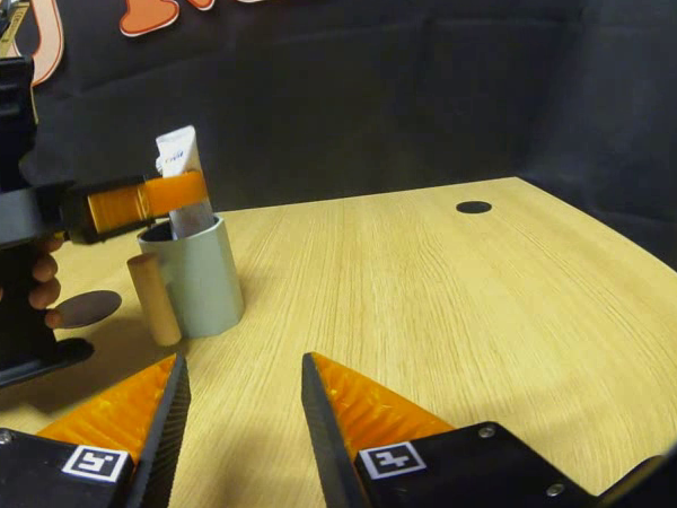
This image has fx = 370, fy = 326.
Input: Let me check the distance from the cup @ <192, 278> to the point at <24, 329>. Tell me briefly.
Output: 13.6 cm or so.
